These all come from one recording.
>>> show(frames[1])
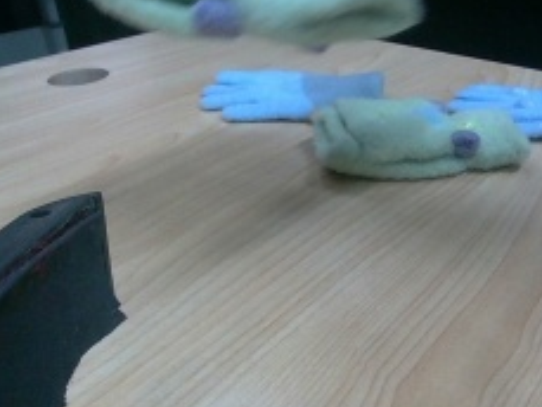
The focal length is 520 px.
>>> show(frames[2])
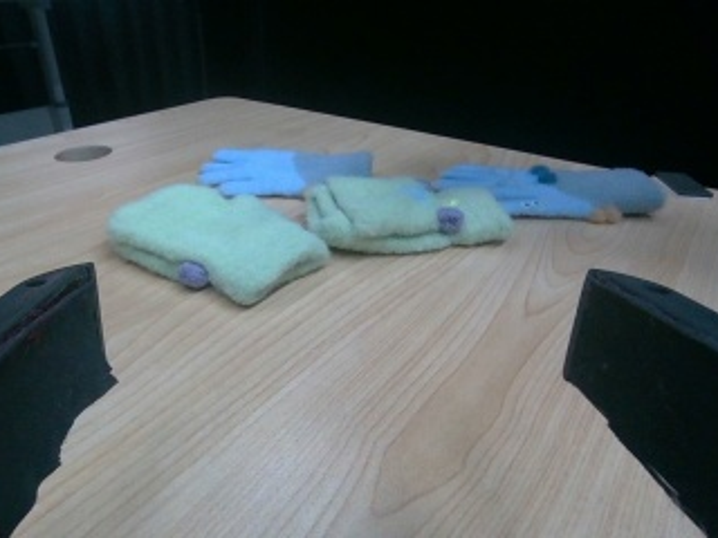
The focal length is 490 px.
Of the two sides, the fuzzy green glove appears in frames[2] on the left.
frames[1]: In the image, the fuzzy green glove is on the right.
